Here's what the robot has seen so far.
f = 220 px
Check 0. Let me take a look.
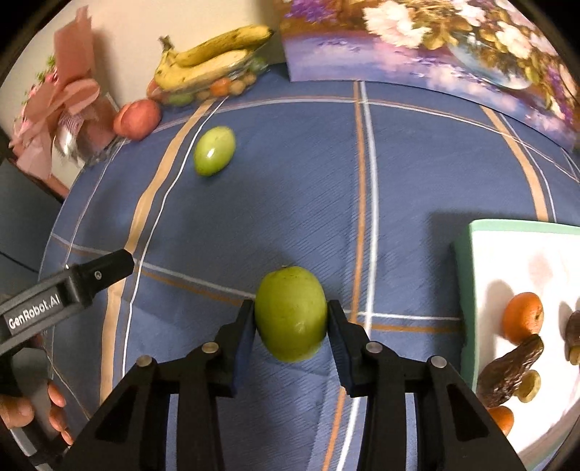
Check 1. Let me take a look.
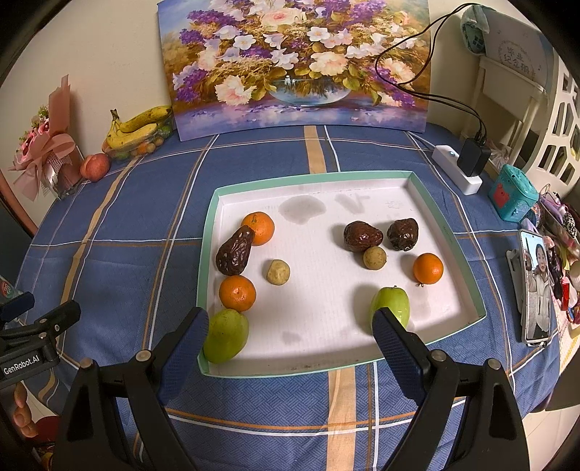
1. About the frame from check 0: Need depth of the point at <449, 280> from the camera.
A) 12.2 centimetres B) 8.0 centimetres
A
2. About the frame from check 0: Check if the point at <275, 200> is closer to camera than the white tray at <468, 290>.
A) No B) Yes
A
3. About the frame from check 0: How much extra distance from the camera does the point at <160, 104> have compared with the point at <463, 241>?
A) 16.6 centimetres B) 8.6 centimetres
A
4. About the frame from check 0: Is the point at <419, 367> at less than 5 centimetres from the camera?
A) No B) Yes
A
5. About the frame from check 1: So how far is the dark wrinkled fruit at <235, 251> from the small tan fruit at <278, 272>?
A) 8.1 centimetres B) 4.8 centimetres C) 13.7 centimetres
B
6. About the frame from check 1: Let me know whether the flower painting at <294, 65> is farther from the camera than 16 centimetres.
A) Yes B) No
A
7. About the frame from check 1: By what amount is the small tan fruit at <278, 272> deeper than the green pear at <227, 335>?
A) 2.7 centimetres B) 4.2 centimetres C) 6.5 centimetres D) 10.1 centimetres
B
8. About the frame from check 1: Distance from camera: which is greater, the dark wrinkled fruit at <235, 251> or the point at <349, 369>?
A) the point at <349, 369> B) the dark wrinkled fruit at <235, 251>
B
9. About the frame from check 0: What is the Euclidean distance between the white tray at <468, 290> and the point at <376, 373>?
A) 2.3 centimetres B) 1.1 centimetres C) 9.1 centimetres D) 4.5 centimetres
C
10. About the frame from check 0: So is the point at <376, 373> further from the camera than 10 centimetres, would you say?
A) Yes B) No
B
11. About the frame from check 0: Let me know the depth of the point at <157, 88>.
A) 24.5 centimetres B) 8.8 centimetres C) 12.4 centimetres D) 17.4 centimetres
A
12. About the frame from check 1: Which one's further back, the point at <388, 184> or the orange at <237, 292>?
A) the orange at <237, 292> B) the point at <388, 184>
B
